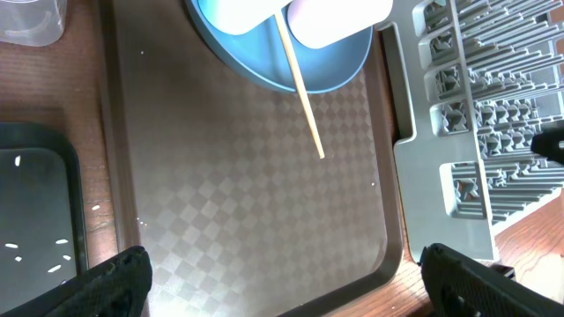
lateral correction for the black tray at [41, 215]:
Left.
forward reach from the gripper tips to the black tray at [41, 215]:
8 cm.
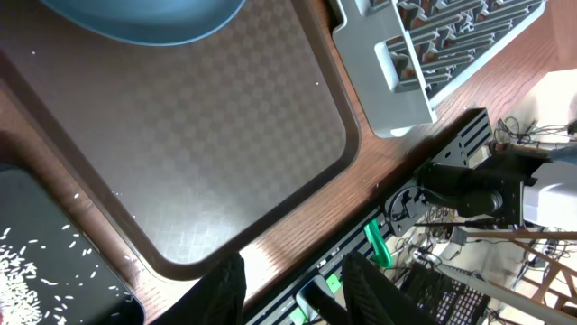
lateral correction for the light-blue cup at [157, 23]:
Left.
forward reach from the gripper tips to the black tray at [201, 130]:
22 cm.
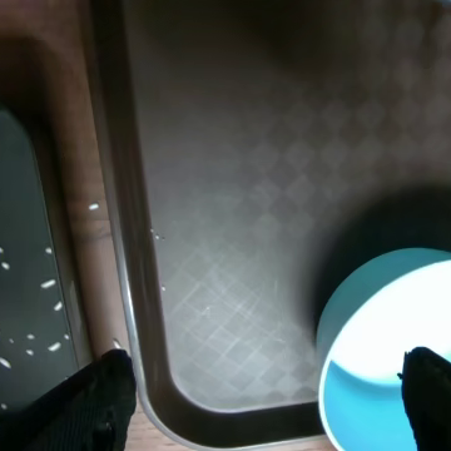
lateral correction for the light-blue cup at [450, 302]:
Right.
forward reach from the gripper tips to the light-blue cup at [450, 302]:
12 cm.
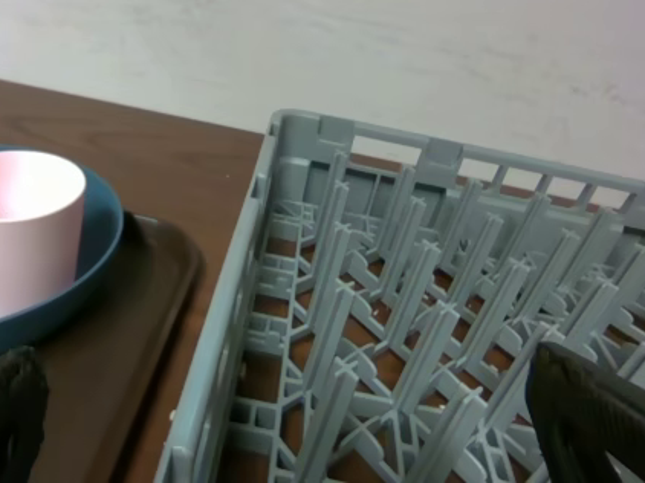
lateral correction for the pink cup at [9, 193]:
Left.
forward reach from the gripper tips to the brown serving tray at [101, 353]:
16 cm.
